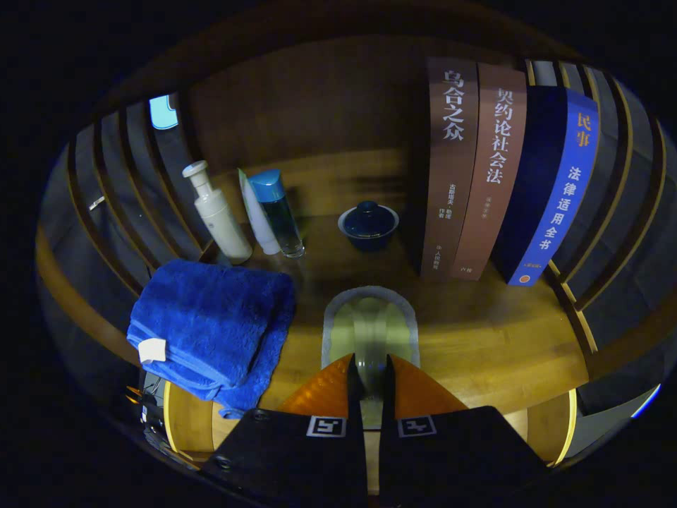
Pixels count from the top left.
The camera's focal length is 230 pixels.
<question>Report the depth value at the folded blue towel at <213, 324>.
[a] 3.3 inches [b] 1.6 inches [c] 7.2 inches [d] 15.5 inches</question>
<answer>[c]</answer>
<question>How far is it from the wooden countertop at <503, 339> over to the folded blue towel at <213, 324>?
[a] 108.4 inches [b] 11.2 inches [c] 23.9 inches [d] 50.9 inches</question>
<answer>[b]</answer>
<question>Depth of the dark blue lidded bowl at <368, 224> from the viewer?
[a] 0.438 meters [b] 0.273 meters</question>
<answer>[b]</answer>
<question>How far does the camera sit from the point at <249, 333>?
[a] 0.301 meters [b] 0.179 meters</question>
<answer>[b]</answer>
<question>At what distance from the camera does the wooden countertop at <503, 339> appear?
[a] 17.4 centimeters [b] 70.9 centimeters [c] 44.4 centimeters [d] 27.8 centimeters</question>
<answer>[a]</answer>
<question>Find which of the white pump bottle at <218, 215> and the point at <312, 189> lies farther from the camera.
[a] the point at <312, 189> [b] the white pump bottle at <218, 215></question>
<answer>[a]</answer>
